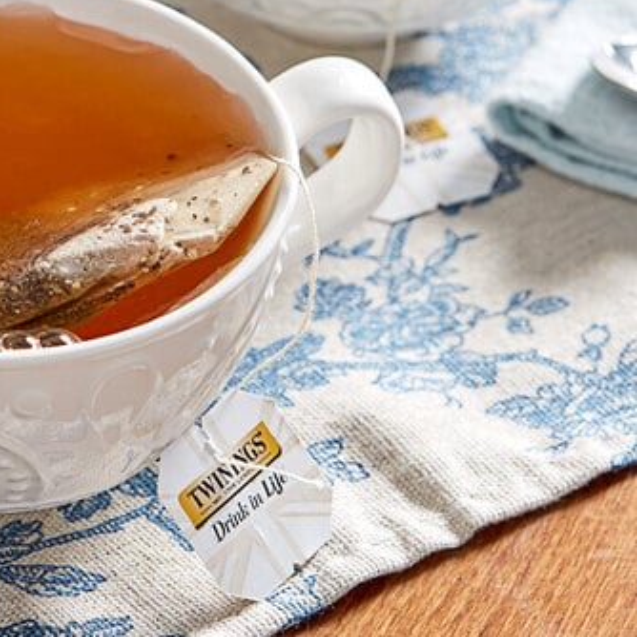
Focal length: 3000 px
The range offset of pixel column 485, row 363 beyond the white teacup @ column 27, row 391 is 2.9 in.
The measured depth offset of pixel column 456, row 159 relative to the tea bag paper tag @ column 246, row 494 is 3.3 in.
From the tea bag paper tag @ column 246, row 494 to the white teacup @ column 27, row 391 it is 2.0 in.
